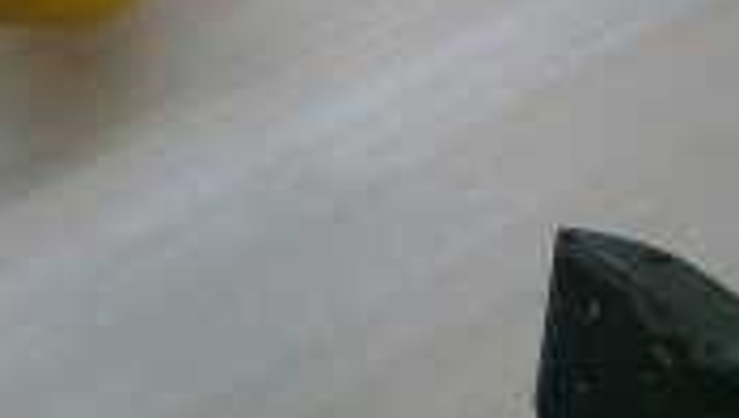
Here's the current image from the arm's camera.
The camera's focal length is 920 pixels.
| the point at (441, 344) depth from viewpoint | 0.20 metres. |
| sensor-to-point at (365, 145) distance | 0.22 metres. |
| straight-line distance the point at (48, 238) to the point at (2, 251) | 0.01 metres. |
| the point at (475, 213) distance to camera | 0.22 metres. |
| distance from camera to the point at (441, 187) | 0.22 metres. |
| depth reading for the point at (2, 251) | 0.19 metres. |
